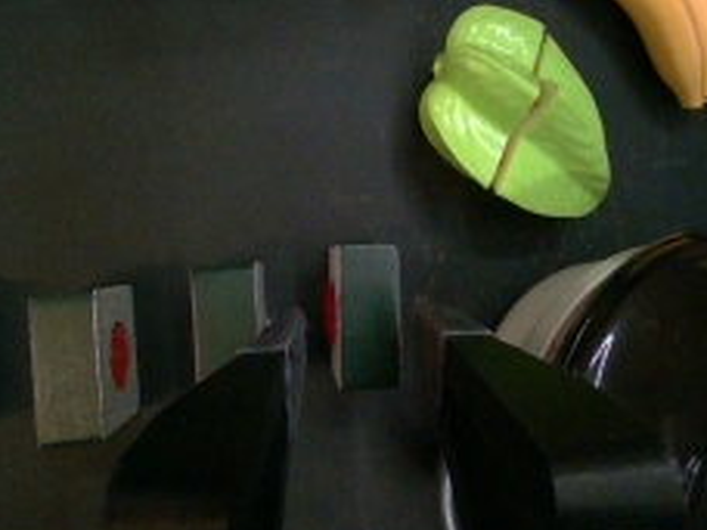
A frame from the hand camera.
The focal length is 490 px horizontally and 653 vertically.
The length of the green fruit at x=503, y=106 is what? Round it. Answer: ~0.07 meters.
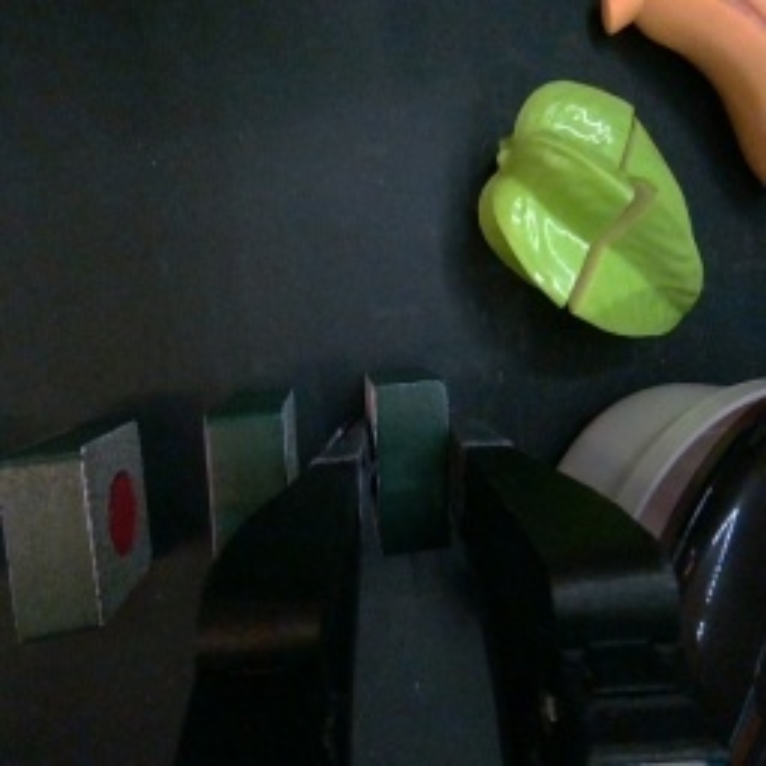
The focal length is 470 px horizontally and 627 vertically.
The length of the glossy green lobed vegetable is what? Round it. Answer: ~0.07 meters.
